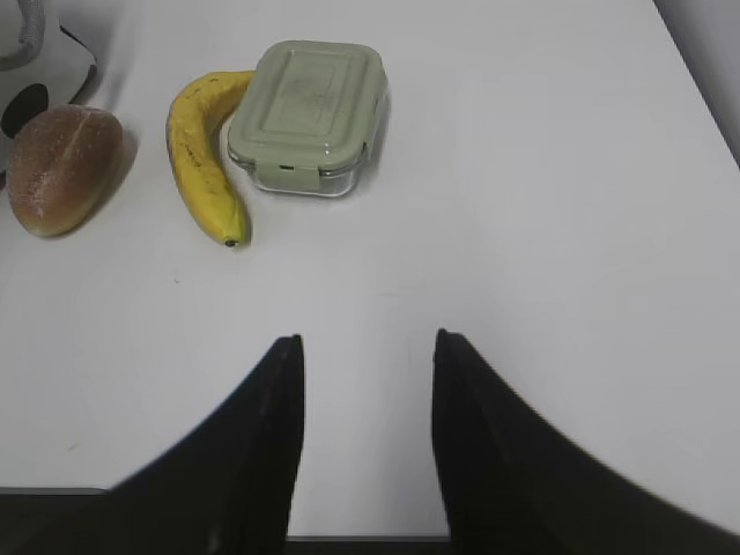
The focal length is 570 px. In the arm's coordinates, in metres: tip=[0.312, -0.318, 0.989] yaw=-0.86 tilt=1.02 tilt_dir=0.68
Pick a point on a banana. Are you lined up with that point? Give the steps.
Banana: at (199, 110)
Where the gripper would land if lowered vertically: (341, 534)
Offset right in the picture: about -0.115 m
Offset up in the picture: about 0.293 m
Picture right, in the arm's axes = (cos(yaw), sin(yaw)) = (cos(-0.86), sin(-0.86)) = (0.652, -0.758)
Picture up, in the arm's axes = (-sin(yaw), cos(yaw)) = (0.758, 0.652)
Move = offset right * picture right + offset up * picture up = -0.115 * (0.652, -0.758) + 0.293 * (0.758, 0.652) = (0.147, 0.278) m
New position = tip + move = (0.312, -0.318) + (0.147, 0.278) = (0.459, -0.040) m
Length of the move = sqrt(0.147^2 + 0.278^2) = 0.314 m
Lined up (within 0.02 m)? 0.314 >= 0.02, so no
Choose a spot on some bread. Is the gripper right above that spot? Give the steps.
Bread: at (65, 153)
Where the gripper would land if lowered vertically: (341, 534)
Offset right in the picture: about -0.198 m
Offset up in the picture: about 0.239 m
Picture right, in the arm's axes = (cos(yaw), sin(yaw)) = (cos(-0.86), sin(-0.86)) = (0.652, -0.758)
Picture up, in the arm's axes = (-sin(yaw), cos(yaw)) = (0.758, 0.652)
Move = offset right * picture right + offset up * picture up = -0.198 * (0.652, -0.758) + 0.239 * (0.758, 0.652) = (0.052, 0.306) m
New position = tip + move = (0.312, -0.318) + (0.052, 0.306) = (0.364, -0.012) m
Length of the move = sqrt(0.052^2 + 0.306^2) = 0.310 m
Lined up (within 0.02 m)? 0.310 >= 0.02, so no
